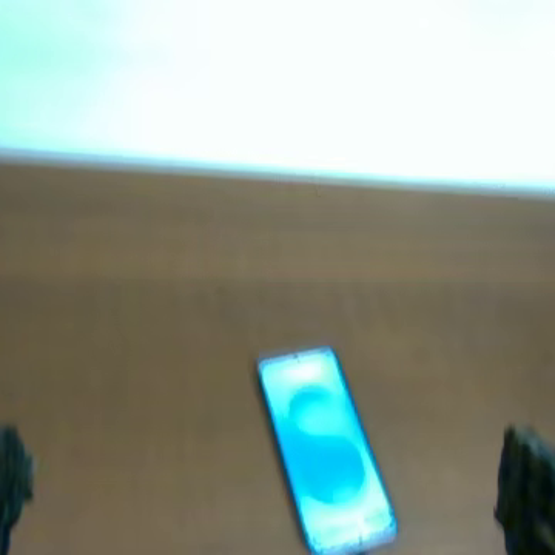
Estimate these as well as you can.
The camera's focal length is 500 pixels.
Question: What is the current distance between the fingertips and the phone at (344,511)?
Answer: 0.332m

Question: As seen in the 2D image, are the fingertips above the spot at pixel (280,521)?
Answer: yes

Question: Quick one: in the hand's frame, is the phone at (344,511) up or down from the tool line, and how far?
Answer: 0.261m down

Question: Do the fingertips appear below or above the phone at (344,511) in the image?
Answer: above

